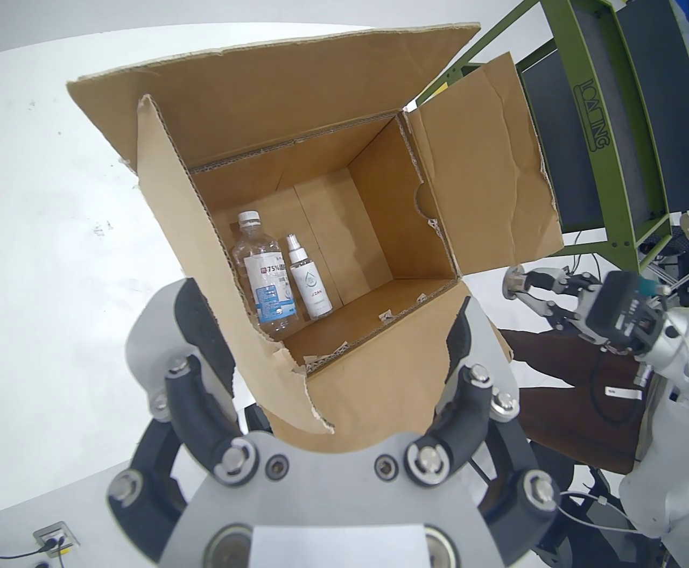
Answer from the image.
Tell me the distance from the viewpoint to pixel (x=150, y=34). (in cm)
Roughly 34.4 centimetres
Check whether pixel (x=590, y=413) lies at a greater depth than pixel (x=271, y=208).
Yes
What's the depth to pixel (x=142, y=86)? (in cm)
Roughly 12.6 centimetres
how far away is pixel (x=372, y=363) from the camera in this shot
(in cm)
Roughly 29.0 centimetres
